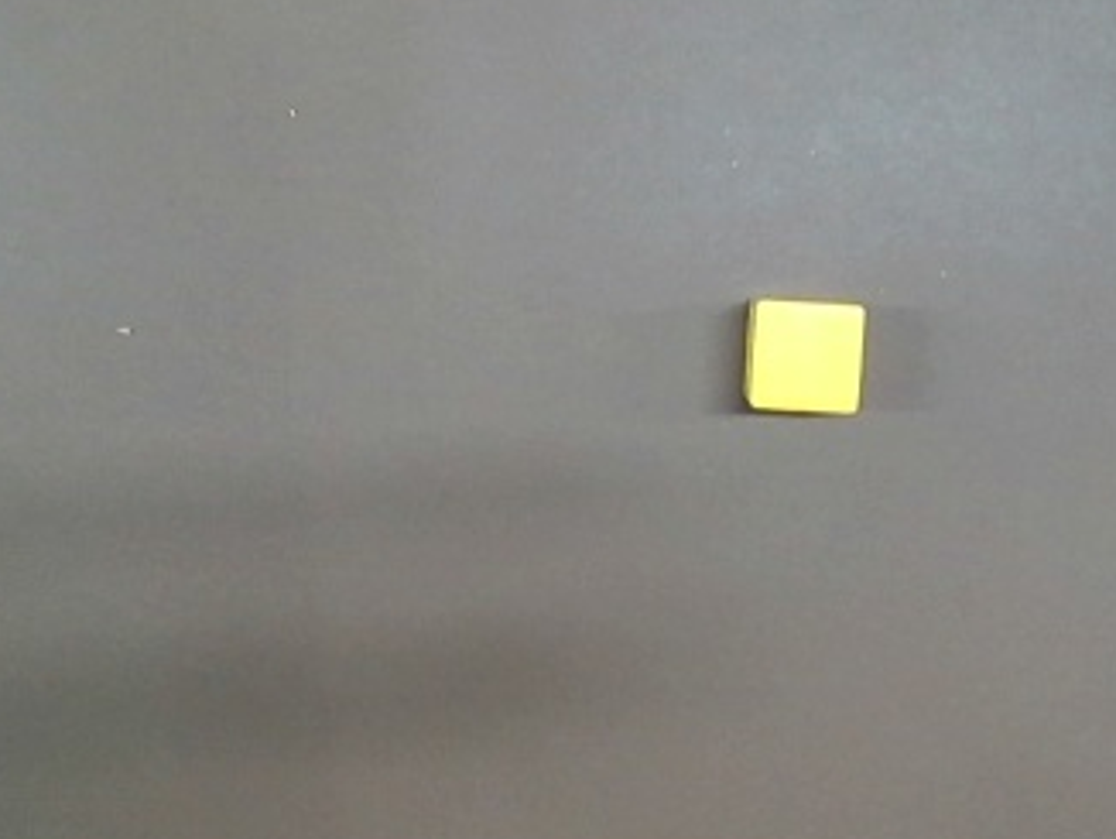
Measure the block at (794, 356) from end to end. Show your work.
True size ≈ 5.3 cm
Edges: (747, 356), (860, 356)
Size in the image = 860 - 747 = 113 px
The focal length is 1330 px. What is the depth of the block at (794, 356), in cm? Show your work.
Distance = focal length × true size / size in the image = 1330 × 5.3 / 113 = 62.4 cm
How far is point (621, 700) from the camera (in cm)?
68.3
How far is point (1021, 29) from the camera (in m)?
0.636
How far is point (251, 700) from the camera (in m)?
0.684
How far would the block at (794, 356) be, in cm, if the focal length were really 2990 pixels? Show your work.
Distance = focal length × true size / size in the image = 2990 × 5.3 / 113 = 140.2 cm
